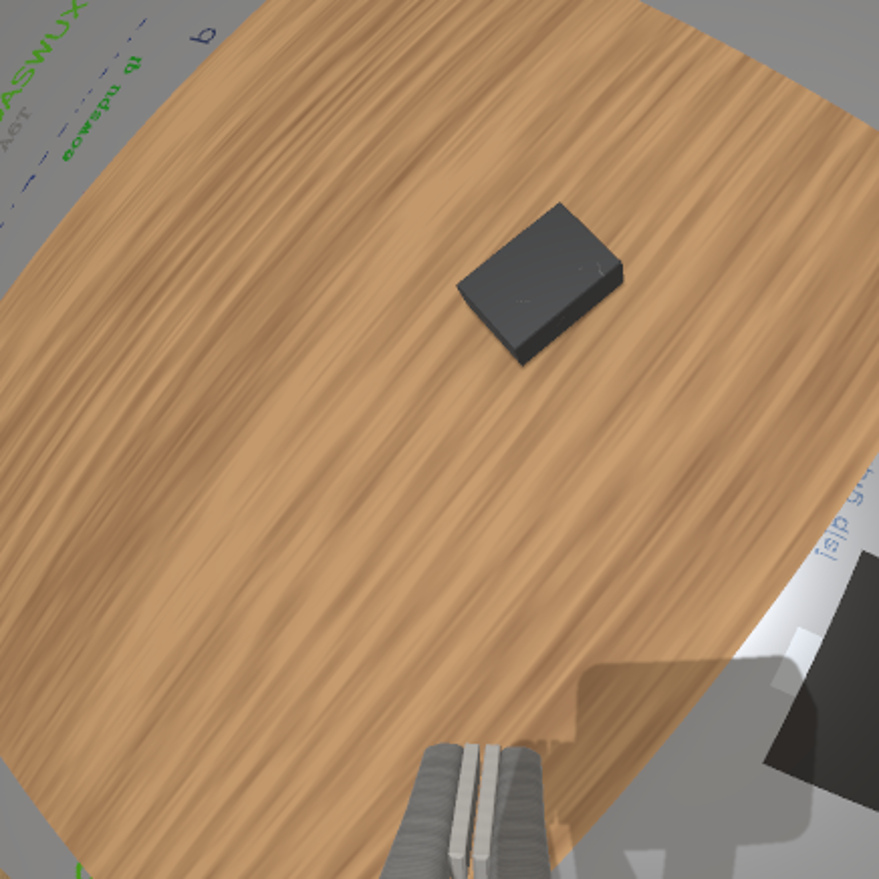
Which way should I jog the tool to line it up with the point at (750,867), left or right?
right
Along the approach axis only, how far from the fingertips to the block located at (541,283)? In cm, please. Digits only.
10.3
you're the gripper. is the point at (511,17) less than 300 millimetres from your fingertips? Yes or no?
yes
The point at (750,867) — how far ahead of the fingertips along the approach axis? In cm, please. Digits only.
2.9
